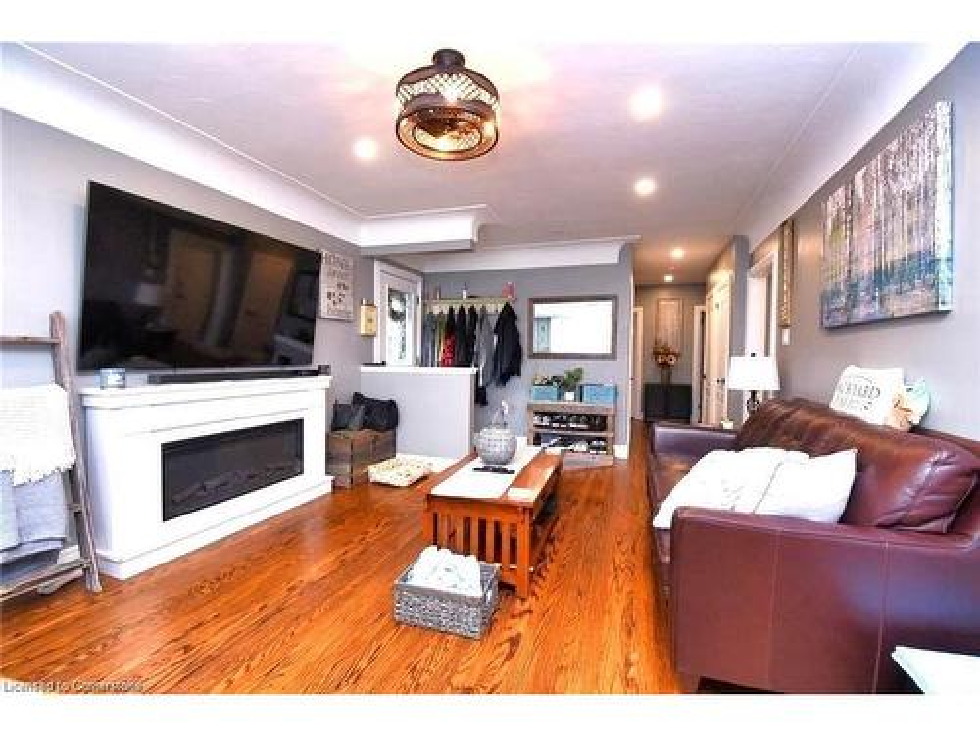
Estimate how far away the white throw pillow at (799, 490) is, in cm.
128.0
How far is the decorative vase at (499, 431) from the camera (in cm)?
235.0
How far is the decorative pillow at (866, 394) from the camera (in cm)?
175.6
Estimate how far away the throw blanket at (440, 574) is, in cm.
170.5
